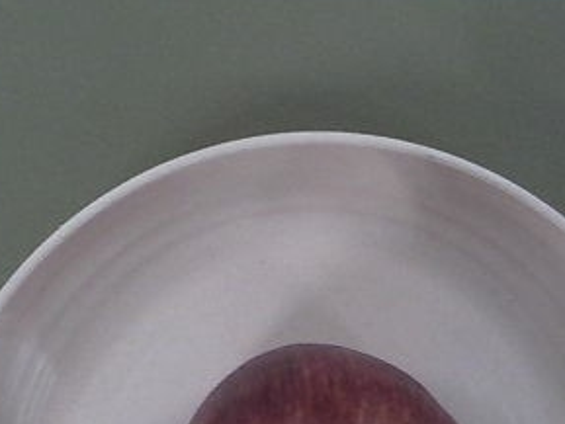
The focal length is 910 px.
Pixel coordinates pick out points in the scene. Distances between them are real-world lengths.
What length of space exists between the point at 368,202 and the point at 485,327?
0.158ft

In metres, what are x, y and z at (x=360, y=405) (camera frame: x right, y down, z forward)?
(0.016, 0.040, 0.196)

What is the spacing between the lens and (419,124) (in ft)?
0.846

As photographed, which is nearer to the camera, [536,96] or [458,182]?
[458,182]

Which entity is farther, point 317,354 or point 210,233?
point 210,233

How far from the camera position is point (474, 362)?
0.845 feet

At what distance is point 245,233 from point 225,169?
0.024 m

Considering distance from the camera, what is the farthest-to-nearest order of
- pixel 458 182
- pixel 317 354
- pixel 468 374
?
pixel 468 374, pixel 458 182, pixel 317 354

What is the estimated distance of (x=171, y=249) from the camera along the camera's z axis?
0.248m

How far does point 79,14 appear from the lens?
0.252 metres

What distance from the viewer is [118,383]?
0.254 meters

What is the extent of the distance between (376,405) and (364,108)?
9.2 centimetres

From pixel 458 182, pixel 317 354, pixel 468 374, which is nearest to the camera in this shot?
pixel 317 354

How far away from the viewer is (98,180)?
0.840ft

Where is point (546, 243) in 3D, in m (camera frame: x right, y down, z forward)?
(0.069, 0.008, 0.240)

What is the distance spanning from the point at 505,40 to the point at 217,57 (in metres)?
0.082

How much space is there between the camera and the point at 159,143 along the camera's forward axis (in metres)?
0.256

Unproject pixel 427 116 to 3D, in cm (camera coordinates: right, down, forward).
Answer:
(4.1, -2.7, 25.8)

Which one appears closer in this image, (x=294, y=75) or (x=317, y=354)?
(x=317, y=354)

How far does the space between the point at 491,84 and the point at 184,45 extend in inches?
3.46

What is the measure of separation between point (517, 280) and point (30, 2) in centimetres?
15.5

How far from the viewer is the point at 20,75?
25.3 cm

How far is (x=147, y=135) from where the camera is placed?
255mm
